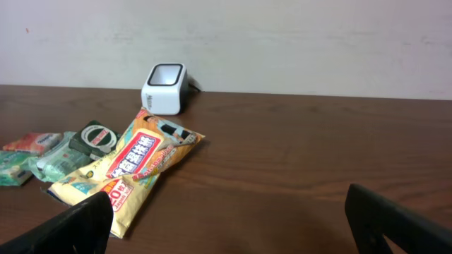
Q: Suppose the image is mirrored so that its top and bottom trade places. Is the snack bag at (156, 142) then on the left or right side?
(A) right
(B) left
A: (B) left
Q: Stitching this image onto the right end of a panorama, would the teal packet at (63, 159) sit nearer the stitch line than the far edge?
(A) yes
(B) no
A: (A) yes
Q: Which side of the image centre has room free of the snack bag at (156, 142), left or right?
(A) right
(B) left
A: (A) right
